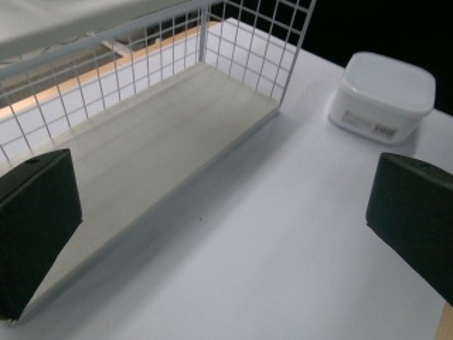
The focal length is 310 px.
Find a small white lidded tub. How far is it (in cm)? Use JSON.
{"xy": [382, 97], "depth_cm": 38.2}
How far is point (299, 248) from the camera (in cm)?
30.4
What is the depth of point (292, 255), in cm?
29.8
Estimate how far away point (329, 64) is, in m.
0.552
